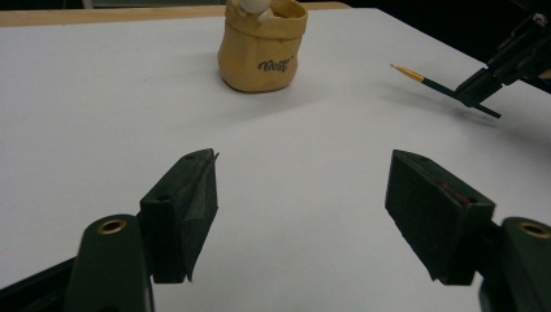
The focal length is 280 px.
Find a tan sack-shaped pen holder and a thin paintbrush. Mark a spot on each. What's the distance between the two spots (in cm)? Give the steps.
Tan sack-shaped pen holder: pixel (260, 44), depth ≈ 25.8 cm
Thin paintbrush: pixel (434, 86), depth ≈ 33.9 cm
Gap across the image ≈ 20.7 cm
Depth gap = 33.9 - 25.8 = 8.1 cm
Distance = sqrt(gap across the image^2 + depth gap^2) = sqrt(20.7^2 + 8.1^2) = 22.2 cm
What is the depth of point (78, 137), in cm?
21.0
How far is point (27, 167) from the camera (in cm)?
18.4
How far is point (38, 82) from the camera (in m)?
0.245
